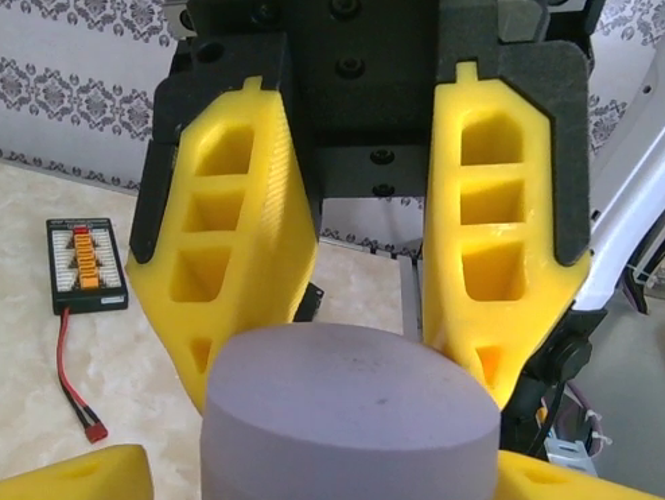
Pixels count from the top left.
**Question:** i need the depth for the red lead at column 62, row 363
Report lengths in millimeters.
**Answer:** 413 millimeters

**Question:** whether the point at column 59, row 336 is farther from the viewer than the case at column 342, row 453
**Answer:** Yes

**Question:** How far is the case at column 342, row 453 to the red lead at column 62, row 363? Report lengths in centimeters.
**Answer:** 42.1 centimeters

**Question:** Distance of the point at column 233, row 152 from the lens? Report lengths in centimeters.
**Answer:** 10.6 centimeters

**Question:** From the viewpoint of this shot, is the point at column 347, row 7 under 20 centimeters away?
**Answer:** Yes

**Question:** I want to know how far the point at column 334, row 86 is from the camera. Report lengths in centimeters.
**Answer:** 12.5 centimeters

